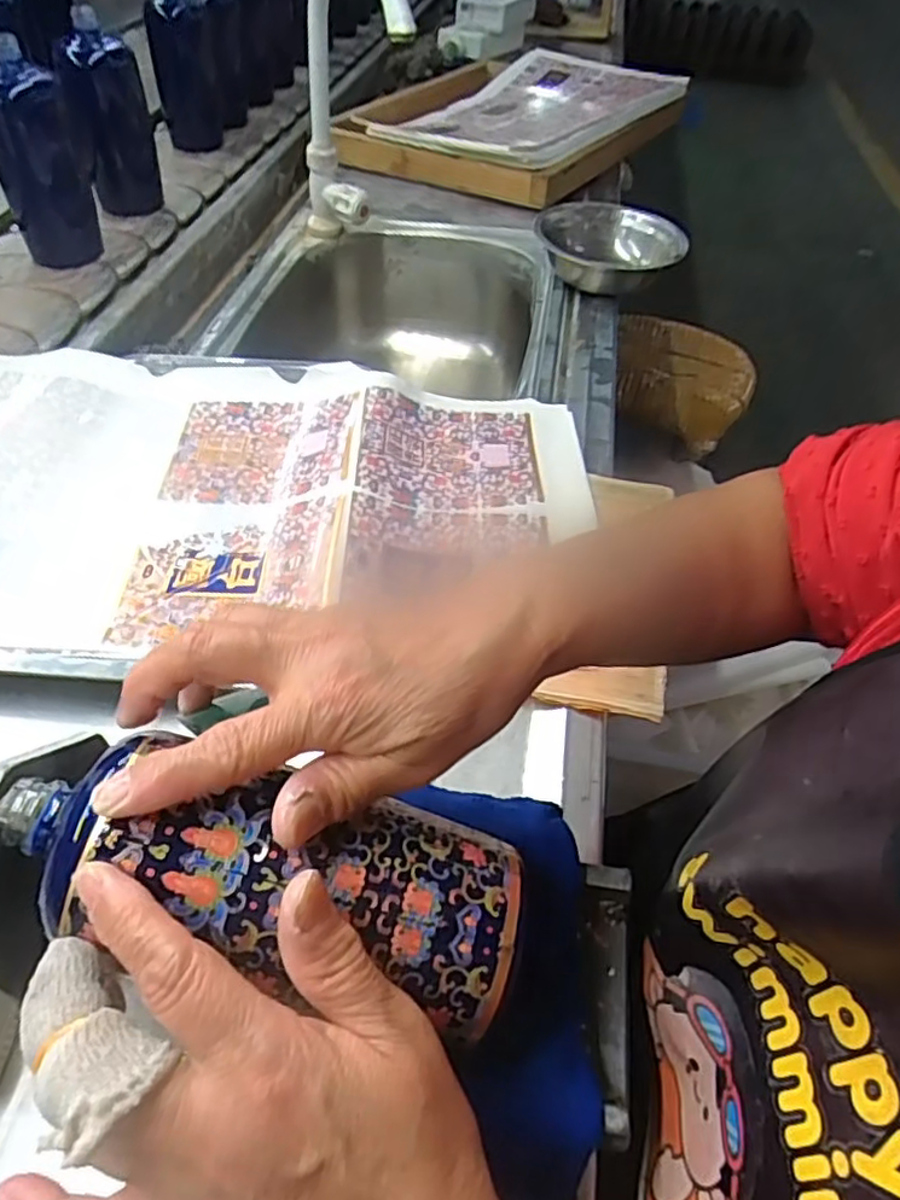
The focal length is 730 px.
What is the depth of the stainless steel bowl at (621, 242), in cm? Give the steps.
Endpoints: (540, 239), (689, 239)
Physical size ≈ 16.6 cm
Size in pixels = 689 - 540 = 149 px
Depth = focal length × physical size / size in pixels = 730 × 16.6 / 149 = 81.3 cm
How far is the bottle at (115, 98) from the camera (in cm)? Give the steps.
Endpoints: (79, 5), (138, 216)
Physical size ≈ 24.7 cm
Size in pixels = √((138 - 79)² + (216 - 5)²) = 219 px
Depth = focal length × physical size / size in pixels = 730 × 24.7 / 219 = 82.3 cm
